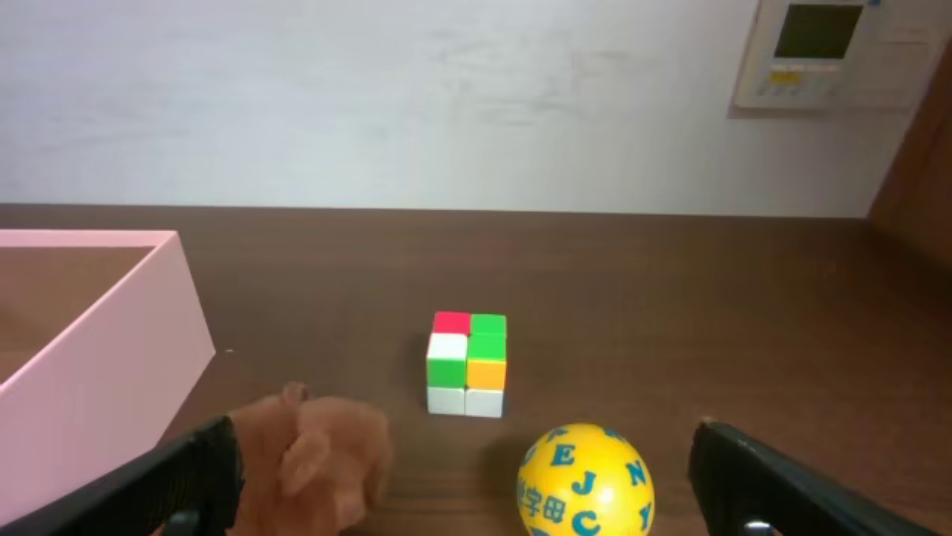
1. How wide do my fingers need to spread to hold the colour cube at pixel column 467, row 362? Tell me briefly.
roughly 0.05 m
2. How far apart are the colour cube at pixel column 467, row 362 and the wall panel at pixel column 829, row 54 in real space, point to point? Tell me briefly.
Approximately 0.52 m.
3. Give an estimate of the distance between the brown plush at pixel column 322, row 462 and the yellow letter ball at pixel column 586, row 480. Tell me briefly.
Close to 0.12 m.
